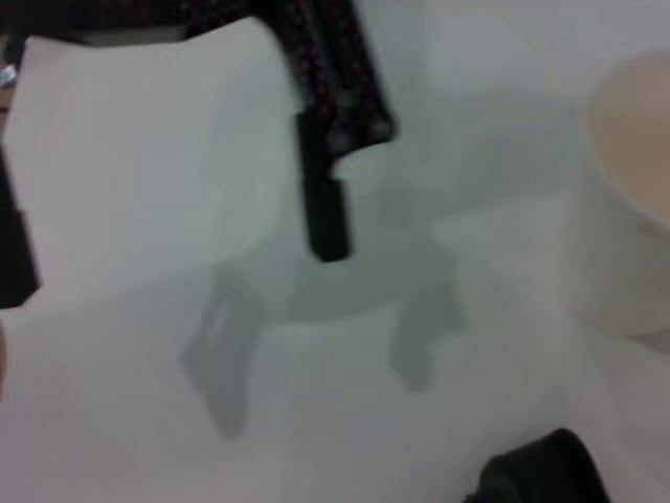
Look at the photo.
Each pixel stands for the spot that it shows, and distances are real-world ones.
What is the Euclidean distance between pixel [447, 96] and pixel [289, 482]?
19.3cm.
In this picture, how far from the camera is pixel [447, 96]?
31.3cm.
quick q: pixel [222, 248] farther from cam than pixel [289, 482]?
Yes.
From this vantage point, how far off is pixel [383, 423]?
24.1cm.
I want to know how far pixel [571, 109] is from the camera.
30.8cm.
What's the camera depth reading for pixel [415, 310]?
26.2cm.
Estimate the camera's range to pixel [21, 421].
24.4cm.
